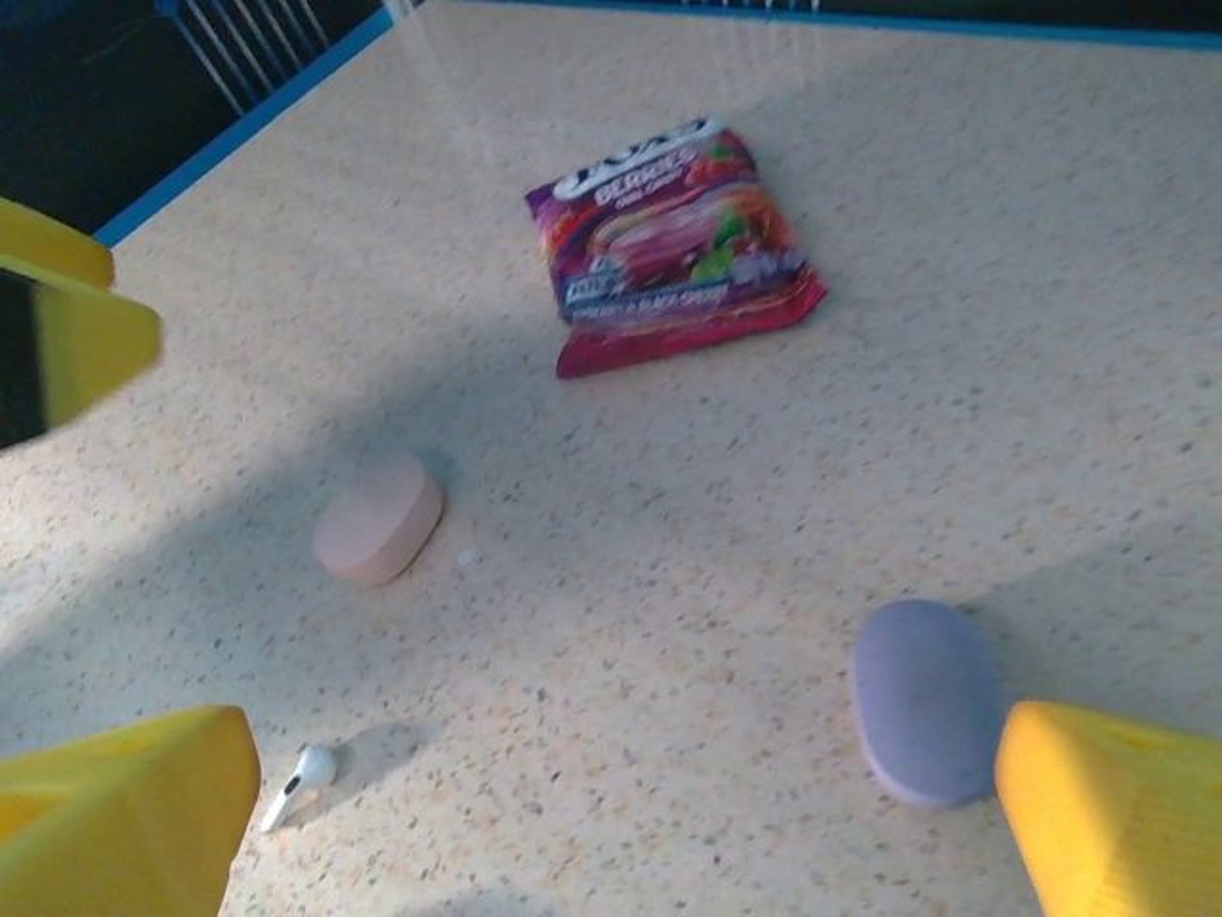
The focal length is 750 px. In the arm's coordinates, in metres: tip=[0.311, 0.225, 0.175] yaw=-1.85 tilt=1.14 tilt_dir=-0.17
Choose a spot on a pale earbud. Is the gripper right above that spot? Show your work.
Pale earbud: pixel (316, 768)
Spot straight below the gripper: below the image
Error right in the image ≈ -0.149 m
Error up in the image ≈ 0.050 m
Image right, in the arm's axes = (cos(yaw), sin(yaw)) = (cos(-1.85), sin(-1.85)) = (-0.276, -0.961)
Image up, in the arm's axes = (-sin(yaw), cos(yaw)) = (0.961, -0.276)
Move = error right * image right + error up * image up = -0.149 * (-0.276, -0.961) + 0.050 * (0.961, -0.276) = (0.089, 0.129) m
Goal = tip + move = (0.311, 0.225) + (0.089, 0.129) = (0.400, 0.354) m
Distance to move = sqrt(0.089^2 + 0.129^2) = 0.157 m
Lined up (within 0.02 m)? 0.157 >= 0.02, so no
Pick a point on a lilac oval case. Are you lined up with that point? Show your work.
Lilac oval case: pixel (930, 705)
Spot straight below the gripper: below the image
Error right in the image ≈ 0.059 m
Error up in the image ≈ 0.047 m
Image right, in the arm's axes = (cos(yaw), sin(yaw)) = (cos(-1.85), sin(-1.85)) = (-0.276, -0.961)
Image up, in the arm's axes = (-sin(yaw), cos(yaw)) = (0.961, -0.276)
Move = error right * image right + error up * image up = 0.059 * (-0.276, -0.961) + 0.047 * (0.961, -0.276) = (0.029, -0.070) m
Goal = tip + move = (0.311, 0.225) + (0.029, -0.070) = (0.340, 0.155) m
Distance to move = sqrt(0.029^2 + (-0.070)^2) = 0.076 m
Lined up (within 0.02 m)? 0.076 >= 0.02, so no
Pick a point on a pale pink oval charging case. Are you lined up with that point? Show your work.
Pale pink oval charging case: pixel (371, 533)
Spot straight below the gripper: below the image
Error right in the image ≈ -0.138 m
Error up in the image ≈ 0.138 m
Image right, in the arm's axes = (cos(yaw), sin(yaw)) = (cos(-1.85), sin(-1.85)) = (-0.276, -0.961)
Image up, in the arm's axes = (-sin(yaw), cos(yaw)) = (0.961, -0.276)
Move = error right * image right + error up * image up = -0.138 * (-0.276, -0.961) + 0.138 * (0.961, -0.276) = (0.171, 0.095) m
Goal = tip + move = (0.311, 0.225) + (0.171, 0.095) = (0.482, 0.320) m
Distance to move = sqrt(0.171^2 + 0.095^2) = 0.196 m
Lined up (within 0.02 m)? 0.196 >= 0.02, so no
